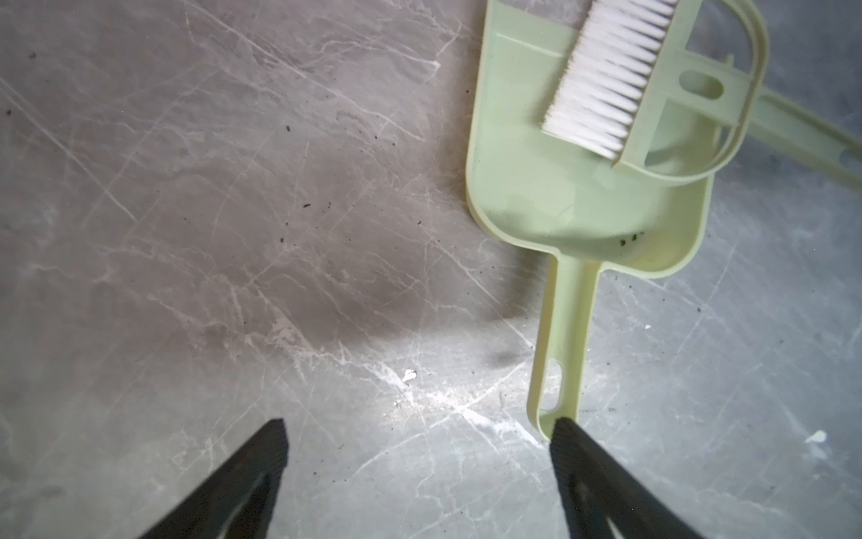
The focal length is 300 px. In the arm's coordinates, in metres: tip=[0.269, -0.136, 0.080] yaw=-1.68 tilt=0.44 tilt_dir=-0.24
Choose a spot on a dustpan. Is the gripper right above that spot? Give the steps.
Dustpan: at (549, 199)
Where the gripper would land: (410, 361)
Offset right in the image ≈ 0.076 m
Offset up in the image ≈ 0.082 m
Image right, in the arm's axes = (cos(yaw), sin(yaw)) = (cos(-1.68), sin(-1.68)) = (-0.109, -0.994)
Image up, in the arm's axes = (-sin(yaw), cos(yaw)) = (0.994, -0.109)
Move = offset right × image right + offset up × image up = 0.076 × (-0.109, -0.994) + 0.082 × (0.994, -0.109) = (0.073, -0.084) m
Goal = tip + move = (0.269, -0.136) + (0.073, -0.084) = (0.342, -0.220) m
Length of the move = √(0.073² + (-0.084)²) = 0.111 m
Lined up (within 0.02 m)? 0.111 ≥ 0.02, so no
